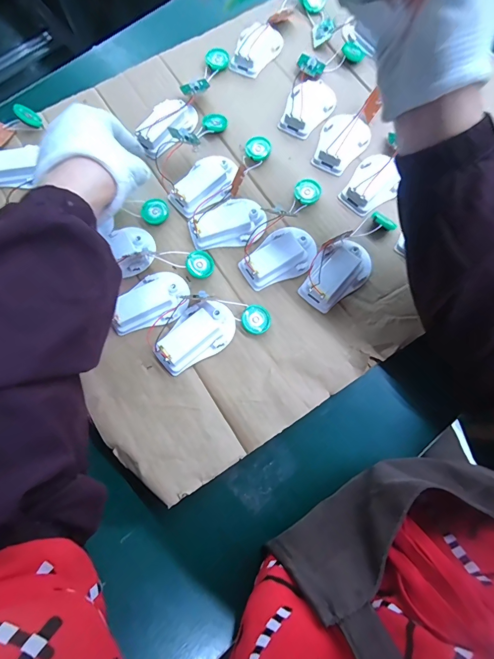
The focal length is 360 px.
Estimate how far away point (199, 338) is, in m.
0.327
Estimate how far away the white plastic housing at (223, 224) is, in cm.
37.1
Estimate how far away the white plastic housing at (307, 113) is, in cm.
41.3
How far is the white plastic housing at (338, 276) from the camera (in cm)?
35.6
